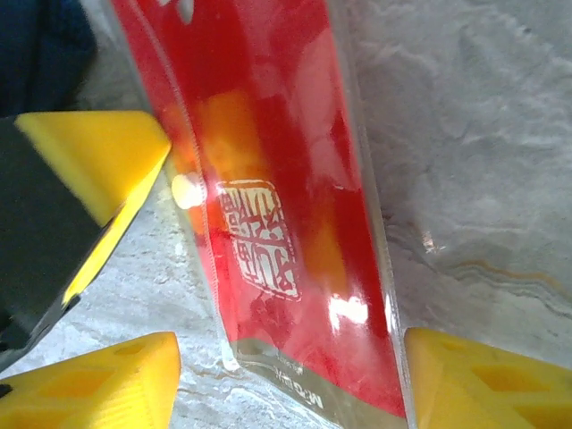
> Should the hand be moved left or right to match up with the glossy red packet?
left
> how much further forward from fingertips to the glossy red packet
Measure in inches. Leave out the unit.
1.2
